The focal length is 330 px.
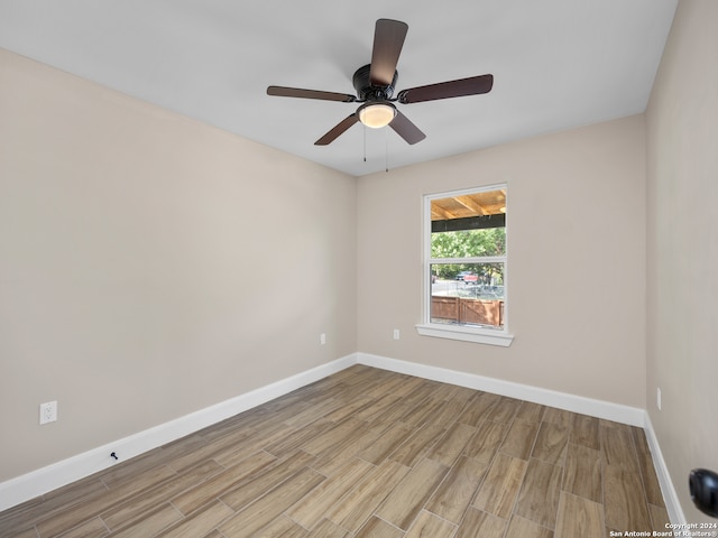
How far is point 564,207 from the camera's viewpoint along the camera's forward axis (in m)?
2.99

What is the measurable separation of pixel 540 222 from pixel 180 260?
3.24m

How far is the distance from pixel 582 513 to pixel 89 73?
12.8 ft

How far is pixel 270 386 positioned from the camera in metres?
3.29

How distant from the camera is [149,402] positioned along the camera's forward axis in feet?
7.95

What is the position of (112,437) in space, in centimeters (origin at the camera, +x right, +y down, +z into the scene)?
(-169, 116, 223)

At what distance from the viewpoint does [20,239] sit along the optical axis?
1896mm

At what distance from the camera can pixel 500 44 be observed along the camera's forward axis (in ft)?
6.05

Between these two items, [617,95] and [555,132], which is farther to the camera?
[555,132]

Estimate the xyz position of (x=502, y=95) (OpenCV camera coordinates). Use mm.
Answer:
(1046, -1267, 2383)

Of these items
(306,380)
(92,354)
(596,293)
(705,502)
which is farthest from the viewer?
(306,380)

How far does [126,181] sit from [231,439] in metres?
2.08

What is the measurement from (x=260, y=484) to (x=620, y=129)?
3825 millimetres

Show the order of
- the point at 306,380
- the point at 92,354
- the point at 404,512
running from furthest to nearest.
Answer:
the point at 306,380, the point at 92,354, the point at 404,512

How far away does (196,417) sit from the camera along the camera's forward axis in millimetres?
2688

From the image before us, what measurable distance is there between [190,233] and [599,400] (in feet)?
12.4

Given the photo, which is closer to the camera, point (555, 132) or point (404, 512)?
point (404, 512)

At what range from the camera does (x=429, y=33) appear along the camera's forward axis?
1.76m

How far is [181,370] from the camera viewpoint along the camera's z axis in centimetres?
262

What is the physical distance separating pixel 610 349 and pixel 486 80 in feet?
8.21

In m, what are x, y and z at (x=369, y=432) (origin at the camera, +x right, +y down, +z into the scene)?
(0.09, 1.32, 2.64)

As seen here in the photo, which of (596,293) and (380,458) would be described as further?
(596,293)

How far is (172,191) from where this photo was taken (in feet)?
8.44
